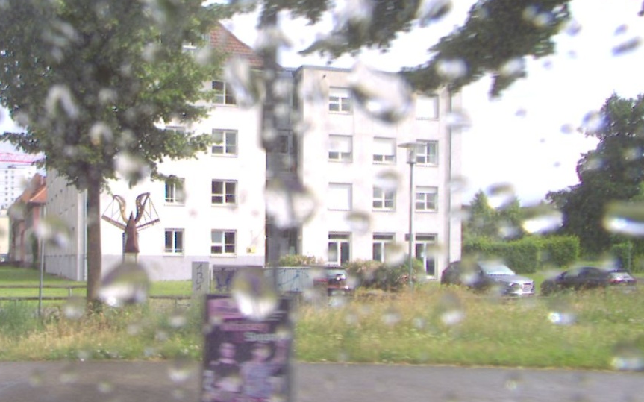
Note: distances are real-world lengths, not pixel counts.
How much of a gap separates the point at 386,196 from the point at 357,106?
5546 millimetres

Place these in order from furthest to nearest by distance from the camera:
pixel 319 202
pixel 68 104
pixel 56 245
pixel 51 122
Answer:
pixel 56 245
pixel 319 202
pixel 51 122
pixel 68 104

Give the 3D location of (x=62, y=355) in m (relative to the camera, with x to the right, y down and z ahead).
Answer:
(-3.77, 2.16, 10.11)

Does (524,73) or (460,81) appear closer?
(524,73)

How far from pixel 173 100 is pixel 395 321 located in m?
5.52

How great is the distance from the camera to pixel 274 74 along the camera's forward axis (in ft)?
17.2

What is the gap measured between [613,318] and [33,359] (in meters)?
10.5

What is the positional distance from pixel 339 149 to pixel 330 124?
155cm

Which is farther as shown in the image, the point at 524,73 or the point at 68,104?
the point at 68,104

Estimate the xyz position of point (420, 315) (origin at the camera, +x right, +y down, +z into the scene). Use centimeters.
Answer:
(159, 184, 1261)

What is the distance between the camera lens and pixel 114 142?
40.6 ft

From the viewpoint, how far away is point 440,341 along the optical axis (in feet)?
37.8

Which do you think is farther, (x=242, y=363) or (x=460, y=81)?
(x=460, y=81)

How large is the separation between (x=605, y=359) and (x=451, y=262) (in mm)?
36588

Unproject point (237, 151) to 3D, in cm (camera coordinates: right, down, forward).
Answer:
(-483, -270, 4158)

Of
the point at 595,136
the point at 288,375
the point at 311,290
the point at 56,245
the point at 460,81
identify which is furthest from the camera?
the point at 595,136

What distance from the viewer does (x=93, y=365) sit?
9611 mm

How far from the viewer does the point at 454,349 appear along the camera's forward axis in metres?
11.0

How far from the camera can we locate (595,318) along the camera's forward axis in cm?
1482

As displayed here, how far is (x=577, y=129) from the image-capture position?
7935cm

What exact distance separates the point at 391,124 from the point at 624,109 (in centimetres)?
3573

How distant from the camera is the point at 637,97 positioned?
7665 cm

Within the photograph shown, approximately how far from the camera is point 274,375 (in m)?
5.00
